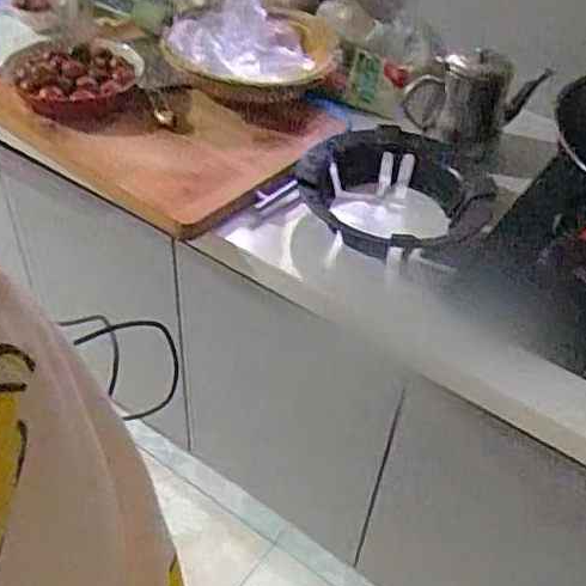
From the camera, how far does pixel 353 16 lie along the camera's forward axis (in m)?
1.121

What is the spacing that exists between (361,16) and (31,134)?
1.809 ft

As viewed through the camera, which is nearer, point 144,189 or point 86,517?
point 86,517

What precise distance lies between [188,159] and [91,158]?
12.6 cm

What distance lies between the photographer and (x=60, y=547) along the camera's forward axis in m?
0.283

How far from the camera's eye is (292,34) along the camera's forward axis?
3.643 feet

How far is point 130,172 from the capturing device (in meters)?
0.900

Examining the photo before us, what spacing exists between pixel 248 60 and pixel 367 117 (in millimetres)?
199

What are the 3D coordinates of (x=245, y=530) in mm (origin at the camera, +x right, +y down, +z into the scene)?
(-93, 468, 1371)

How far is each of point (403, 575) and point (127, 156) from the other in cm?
88.0

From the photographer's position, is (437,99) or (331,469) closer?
(437,99)

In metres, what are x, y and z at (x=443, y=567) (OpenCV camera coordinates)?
(0.265, 0.485, 1.223)

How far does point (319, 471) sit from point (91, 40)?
81.6cm

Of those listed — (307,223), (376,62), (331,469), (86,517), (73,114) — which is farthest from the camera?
(331,469)

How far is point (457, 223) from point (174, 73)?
1.507 ft

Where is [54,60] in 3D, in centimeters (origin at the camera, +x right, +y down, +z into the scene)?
(-34.2, -33.4, 100.7)

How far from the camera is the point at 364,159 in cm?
99.1

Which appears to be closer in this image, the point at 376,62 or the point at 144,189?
the point at 144,189

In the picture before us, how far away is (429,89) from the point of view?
941 millimetres

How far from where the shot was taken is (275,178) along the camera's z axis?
872 millimetres

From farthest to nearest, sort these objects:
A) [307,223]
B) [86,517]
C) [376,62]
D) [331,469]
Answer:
[331,469] > [376,62] > [307,223] > [86,517]

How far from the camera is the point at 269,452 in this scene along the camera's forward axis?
131.2 cm

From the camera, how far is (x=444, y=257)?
0.864 metres
